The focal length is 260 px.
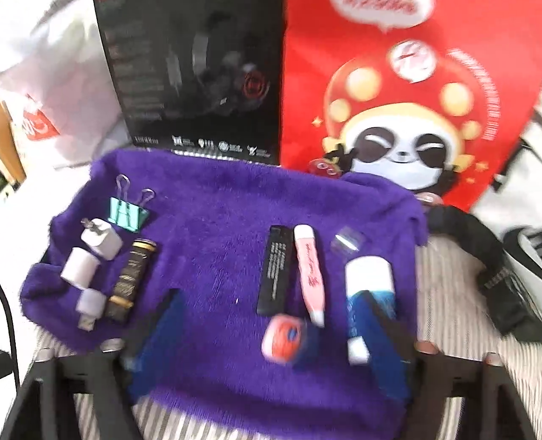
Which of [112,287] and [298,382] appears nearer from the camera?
[298,382]

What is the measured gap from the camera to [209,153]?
302 mm

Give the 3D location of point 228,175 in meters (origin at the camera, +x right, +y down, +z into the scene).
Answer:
(-0.041, -0.043, 0.246)

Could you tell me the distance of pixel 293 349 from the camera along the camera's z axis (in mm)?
155

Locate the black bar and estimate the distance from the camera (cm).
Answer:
(275, 271), 20.0 cm

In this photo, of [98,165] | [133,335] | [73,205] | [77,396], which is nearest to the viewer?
[133,335]

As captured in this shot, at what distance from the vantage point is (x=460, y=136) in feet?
0.572

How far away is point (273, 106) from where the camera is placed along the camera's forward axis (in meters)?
0.233

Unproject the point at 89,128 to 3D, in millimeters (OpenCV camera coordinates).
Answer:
(-237, -121, 265)

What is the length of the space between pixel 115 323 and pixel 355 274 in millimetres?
196

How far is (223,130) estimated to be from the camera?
0.883 ft

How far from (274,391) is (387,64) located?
25.2cm

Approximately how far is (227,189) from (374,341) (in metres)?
0.206

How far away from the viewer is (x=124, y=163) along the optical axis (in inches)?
10.27

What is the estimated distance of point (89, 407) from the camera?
0.435ft

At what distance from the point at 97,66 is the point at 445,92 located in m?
0.359

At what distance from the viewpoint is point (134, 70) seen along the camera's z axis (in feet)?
0.735

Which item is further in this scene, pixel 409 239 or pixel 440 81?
pixel 409 239
